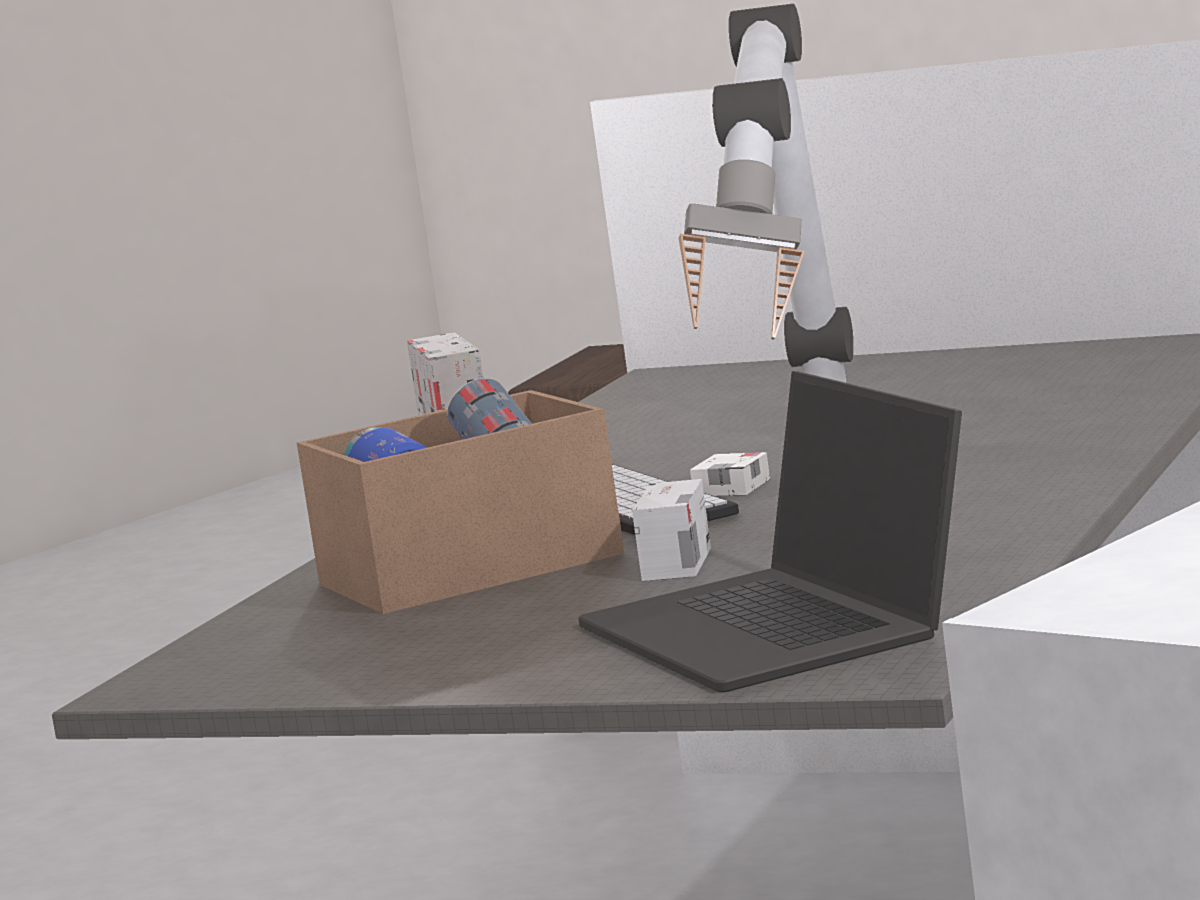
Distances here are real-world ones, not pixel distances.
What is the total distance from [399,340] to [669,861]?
3.626 m

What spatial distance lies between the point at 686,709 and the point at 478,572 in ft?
1.932

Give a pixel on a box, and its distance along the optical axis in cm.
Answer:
(671, 530), 339.0 cm

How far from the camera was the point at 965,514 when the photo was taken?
3.507 meters

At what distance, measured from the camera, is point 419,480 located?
3426mm

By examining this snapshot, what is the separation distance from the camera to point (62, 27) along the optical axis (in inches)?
279.45

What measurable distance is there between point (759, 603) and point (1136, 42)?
348.5 cm

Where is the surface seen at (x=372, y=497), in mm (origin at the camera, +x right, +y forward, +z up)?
(-250, 3404, -52)

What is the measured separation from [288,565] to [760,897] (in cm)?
256.2

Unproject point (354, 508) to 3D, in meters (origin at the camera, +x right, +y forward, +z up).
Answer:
(-0.272, 3.439, -0.065)

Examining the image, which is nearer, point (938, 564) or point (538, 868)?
point (938, 564)

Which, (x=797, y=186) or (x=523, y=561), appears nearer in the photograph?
(x=523, y=561)

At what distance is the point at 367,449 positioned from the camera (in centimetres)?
348.1

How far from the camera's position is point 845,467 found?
319.8 centimetres

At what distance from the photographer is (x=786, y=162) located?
3.772 m

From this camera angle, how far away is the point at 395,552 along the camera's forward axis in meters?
3.424

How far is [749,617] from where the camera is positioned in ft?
10.332

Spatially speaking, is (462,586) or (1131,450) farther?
(1131,450)
